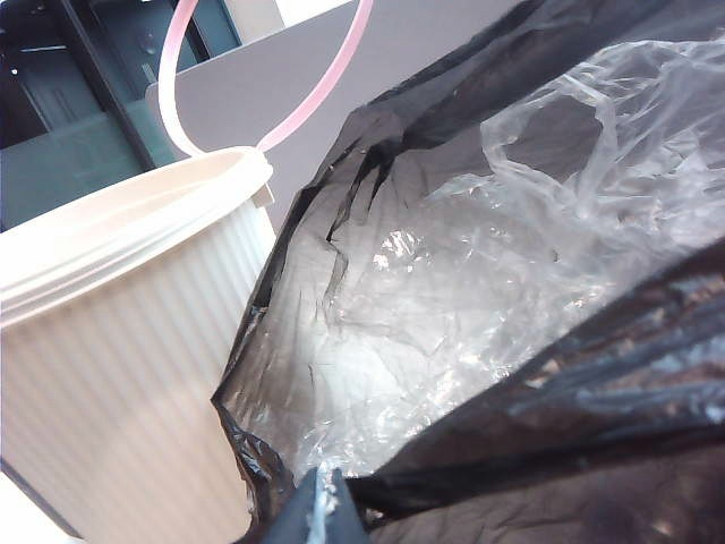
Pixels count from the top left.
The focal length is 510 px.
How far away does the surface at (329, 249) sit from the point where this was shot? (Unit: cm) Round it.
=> Around 31 cm.
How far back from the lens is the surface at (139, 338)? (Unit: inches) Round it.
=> The surface at (139, 338) sits about 10 in away.
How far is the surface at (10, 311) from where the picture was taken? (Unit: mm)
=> It's roughly 214 mm from the lens.
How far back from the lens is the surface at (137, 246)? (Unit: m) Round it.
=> Approximately 0.23 m.
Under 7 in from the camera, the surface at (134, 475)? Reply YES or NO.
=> NO.
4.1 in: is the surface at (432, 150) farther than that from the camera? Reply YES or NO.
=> YES.
